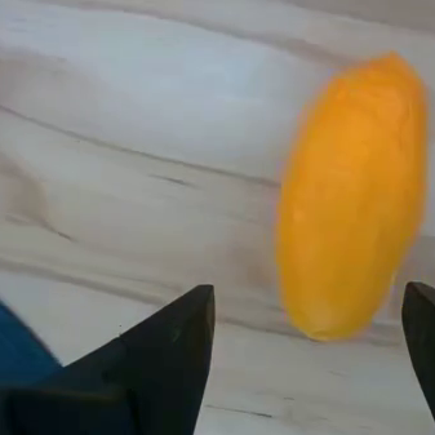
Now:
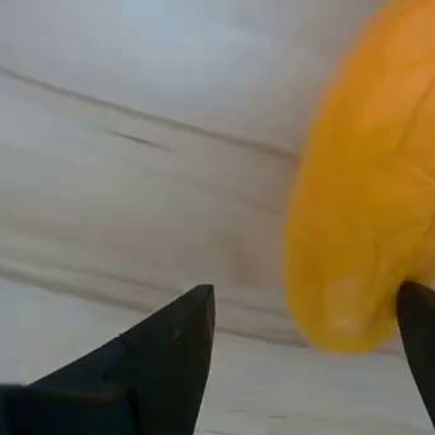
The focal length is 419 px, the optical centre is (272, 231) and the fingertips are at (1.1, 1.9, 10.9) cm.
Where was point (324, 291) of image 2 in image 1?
[303, 291]
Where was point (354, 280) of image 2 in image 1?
[324, 283]
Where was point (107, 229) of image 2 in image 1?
[154, 247]
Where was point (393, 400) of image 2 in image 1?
[392, 388]
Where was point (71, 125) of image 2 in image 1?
[128, 172]
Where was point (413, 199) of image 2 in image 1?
[354, 220]
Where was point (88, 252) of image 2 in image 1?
[141, 265]
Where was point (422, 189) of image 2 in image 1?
[360, 212]
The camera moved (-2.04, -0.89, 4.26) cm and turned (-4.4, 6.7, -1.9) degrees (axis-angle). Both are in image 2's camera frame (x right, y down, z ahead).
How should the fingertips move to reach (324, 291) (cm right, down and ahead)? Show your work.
In image 1: (303, 291)
Lens distortion: small
Without the rotation = (303, 291) rotated by (4.4, -6.7, 1.9) degrees = (252, 259)
Disparity in x = 252 - 324 = -72 px
Pixels from centre = 252 - 272 = -20 px
Depth = (focal length * move right - pixels from centre * move ahead) / disparity = (419 * (-2.04) - (-20) * 4.26) / (-72) = (-854.76 - (-85.2)) / (-72) = -769.56 / (-72) = 10.7 cm
Right of the camera = (x - centre x) * depth / focal length = (324 - 272) * 10.7 / 419 = 1.3 cm
Down from the camera = (y - centre y) * depth / focal length = (291 - 231) * 10.7 / 419 = 1.5 cm
Offset = (right, down, depth) - fingertips = (1.3, 1.5, 10.7) - (1.1, 1.9, 10.9) = (0.2, -0.4, -0.2) cm
Between the fingers? yes
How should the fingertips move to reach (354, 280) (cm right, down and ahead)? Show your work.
In image 1: (324, 283)
Lens distortion: small
Without the rotation = (324, 283) rotated by (4.4, -6.7, 1.9) degrees = (273, 251)
Disparity in x = 273 - 354 = -81 px
Pixels from centre = 273 - 272 = 1 px
Depth = (focal length * move right - pixels from centre * move ahead) / disparity = (419 * (-2.04) - 1 * 4.26) / (-81) = (-854.76 - 4.26) / (-81) = -859.02 / (-81) = 10.6 cm
Right of the camera = (x - centre x) * depth / focal length = (354 - 272) * 10.6 / 419 = 2.1 cm
Down from the camera = (y - centre y) * depth / focal length = (280 - 231) * 10.6 / 419 = 1.2 cm
Offset = (right, down, depth) - fingertips = (2.1, 1.2, 10.6) - (1.1, 1.9, 10.9) = (1.0, -0.7, -0.3) cm
Between the fingers? yes
